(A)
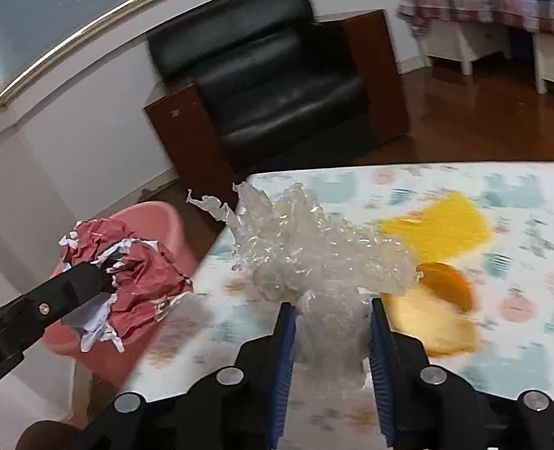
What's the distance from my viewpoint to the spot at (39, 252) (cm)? Roughly 133.4 centimeters.
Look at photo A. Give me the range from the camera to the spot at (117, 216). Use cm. Roughly 44.3 centimeters.
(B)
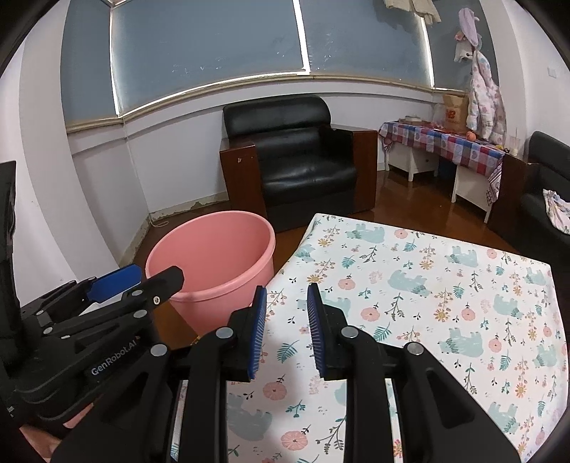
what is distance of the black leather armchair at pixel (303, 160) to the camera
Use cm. Roughly 135.0 centimeters.
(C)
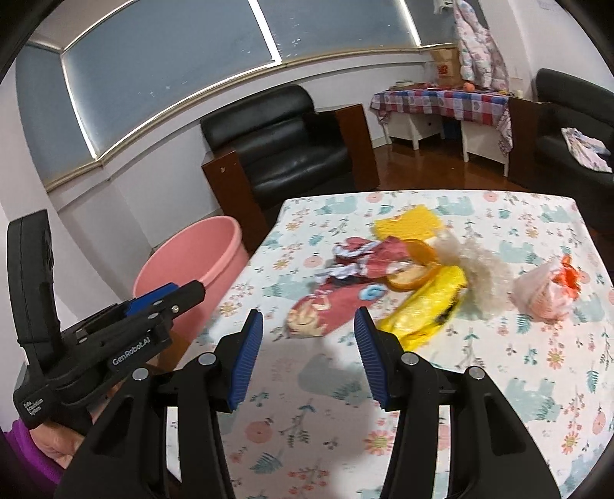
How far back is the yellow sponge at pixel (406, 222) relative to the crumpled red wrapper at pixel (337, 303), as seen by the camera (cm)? Roughly 7.9 centimeters.
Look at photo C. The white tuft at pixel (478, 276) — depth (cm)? Roughly 16.5 centimeters.
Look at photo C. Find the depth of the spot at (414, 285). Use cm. Roughly 20.4 centimeters.
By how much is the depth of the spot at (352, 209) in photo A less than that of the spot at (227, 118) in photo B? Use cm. 107.0 centimeters.
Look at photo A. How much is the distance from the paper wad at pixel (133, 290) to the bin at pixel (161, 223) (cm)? Roughly 26.4 centimeters.
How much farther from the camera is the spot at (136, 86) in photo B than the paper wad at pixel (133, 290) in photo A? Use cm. 96.3 centimeters.
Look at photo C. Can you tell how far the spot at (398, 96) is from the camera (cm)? Roughly 153.3 centimeters.
